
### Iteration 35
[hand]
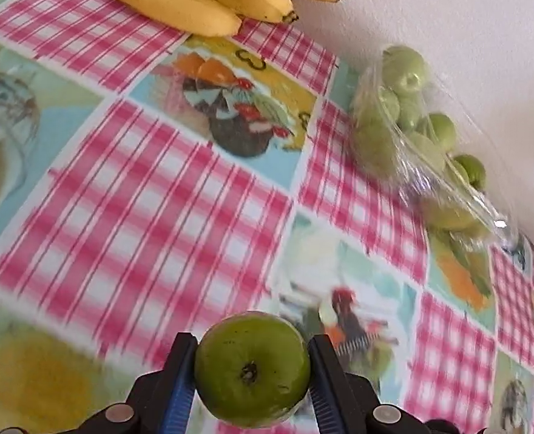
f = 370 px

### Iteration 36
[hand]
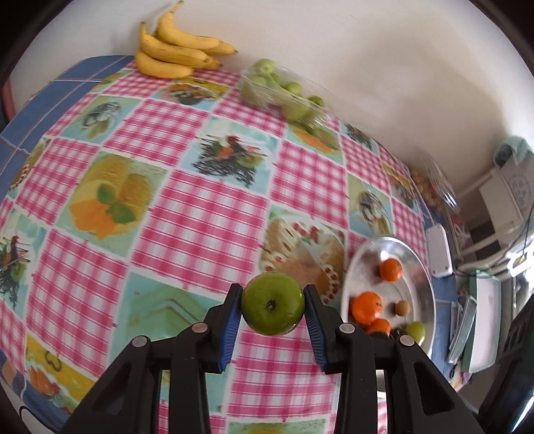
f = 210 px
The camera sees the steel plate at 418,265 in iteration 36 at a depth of 28.7 centimetres.
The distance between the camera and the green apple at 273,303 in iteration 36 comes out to 10.0 centimetres.

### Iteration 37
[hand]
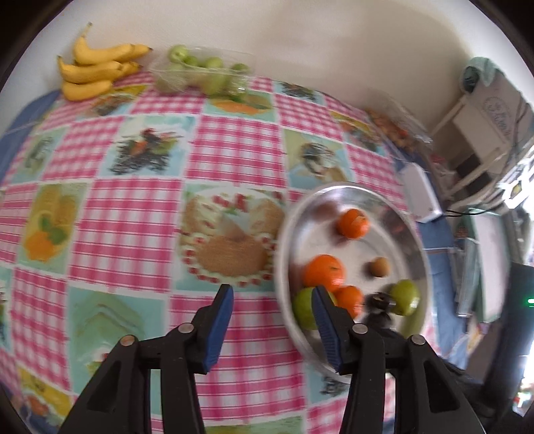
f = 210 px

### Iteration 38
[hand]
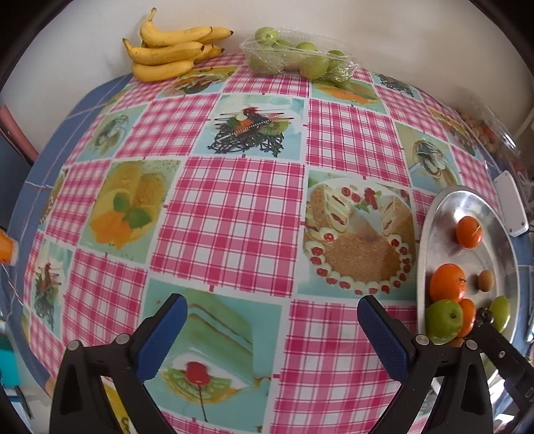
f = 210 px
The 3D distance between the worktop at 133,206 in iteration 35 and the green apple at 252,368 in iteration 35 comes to 11.5 centimetres.

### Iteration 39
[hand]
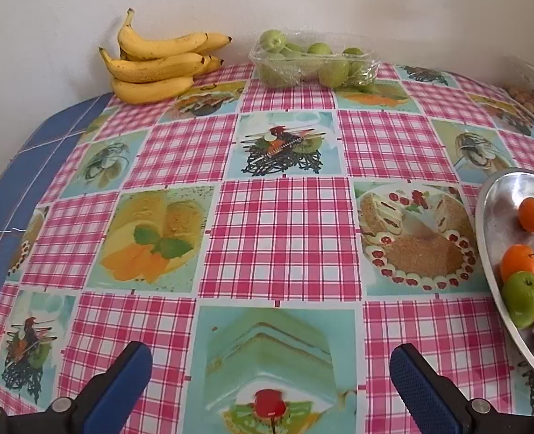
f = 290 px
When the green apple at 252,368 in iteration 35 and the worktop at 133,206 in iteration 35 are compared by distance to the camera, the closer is the green apple.
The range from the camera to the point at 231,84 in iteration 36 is 33.9 centimetres.

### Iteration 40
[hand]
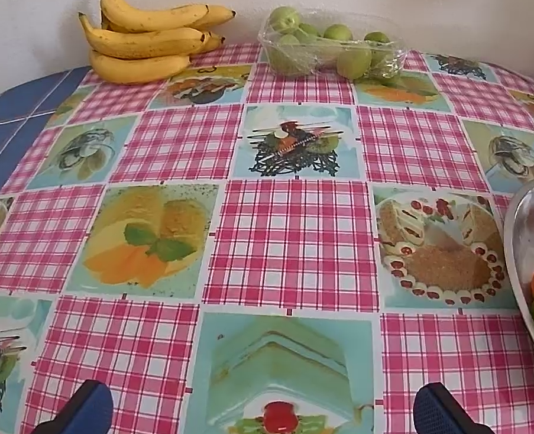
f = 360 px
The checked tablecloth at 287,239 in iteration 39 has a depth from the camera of 23.8 centimetres.
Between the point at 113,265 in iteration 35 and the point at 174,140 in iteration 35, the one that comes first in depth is the point at 113,265 in iteration 35.
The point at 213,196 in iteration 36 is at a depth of 22.8 centimetres.
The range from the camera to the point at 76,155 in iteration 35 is 17.5 centimetres.
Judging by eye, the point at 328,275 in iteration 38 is 15.7 centimetres from the camera.
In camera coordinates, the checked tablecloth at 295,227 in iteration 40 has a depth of 28.9 centimetres.
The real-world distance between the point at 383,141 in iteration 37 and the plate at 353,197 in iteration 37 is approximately 27.2 centimetres.
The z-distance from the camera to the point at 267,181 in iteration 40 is 32.5 centimetres.
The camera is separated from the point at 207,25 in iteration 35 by 24.9 centimetres.
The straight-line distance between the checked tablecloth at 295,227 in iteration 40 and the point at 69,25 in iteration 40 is 58.2 centimetres.
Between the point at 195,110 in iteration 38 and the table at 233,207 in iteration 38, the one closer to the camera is the table at 233,207 in iteration 38.
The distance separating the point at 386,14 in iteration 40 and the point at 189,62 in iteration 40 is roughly 30.8 centimetres.
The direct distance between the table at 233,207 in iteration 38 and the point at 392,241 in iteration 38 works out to 15.1 centimetres.
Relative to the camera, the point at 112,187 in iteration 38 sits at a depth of 19.0 centimetres.
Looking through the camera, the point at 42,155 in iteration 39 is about 43.4 centimetres away.
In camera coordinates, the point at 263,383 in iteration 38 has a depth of 12.6 centimetres.
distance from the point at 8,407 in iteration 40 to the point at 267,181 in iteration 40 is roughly 29.1 centimetres
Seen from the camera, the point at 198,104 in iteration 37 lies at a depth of 26.7 centimetres.
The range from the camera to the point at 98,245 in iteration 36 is 15.7 centimetres.
